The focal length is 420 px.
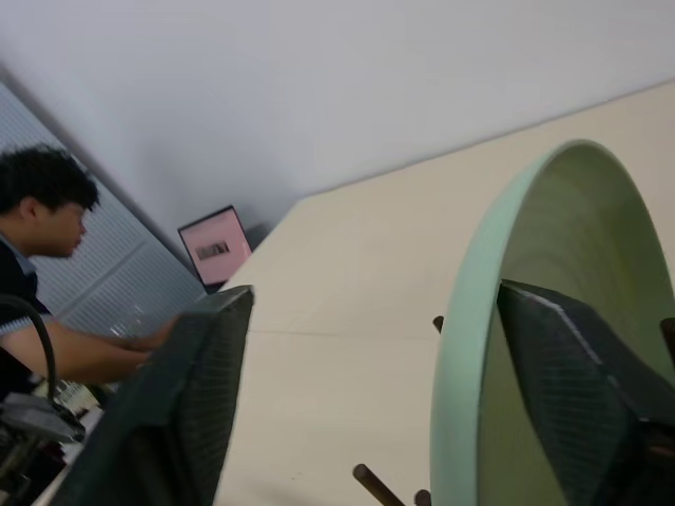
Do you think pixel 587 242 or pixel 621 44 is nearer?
pixel 587 242

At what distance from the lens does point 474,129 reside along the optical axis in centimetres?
66.6

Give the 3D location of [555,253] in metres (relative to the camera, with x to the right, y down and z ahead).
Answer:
(0.092, 0.000, 0.170)

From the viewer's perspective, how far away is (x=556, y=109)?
0.594m

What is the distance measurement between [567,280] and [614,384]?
0.405 feet

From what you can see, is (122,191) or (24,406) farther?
(122,191)

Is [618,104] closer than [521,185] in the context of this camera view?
No

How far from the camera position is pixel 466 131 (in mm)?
675

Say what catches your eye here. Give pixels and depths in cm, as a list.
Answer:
- person [47, 227]: 92.1 cm

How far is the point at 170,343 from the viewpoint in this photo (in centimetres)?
7.0

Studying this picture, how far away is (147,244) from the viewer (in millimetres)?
1300

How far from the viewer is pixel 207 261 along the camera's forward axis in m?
1.138

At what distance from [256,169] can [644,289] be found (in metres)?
0.853

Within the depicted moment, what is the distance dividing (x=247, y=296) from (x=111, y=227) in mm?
1308

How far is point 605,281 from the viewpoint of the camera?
0.182 m

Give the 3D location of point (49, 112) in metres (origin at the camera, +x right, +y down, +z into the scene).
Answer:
(-0.787, -0.391, 1.142)

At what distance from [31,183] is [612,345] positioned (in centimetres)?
110.5

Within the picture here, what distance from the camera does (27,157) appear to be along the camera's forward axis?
0.903 meters
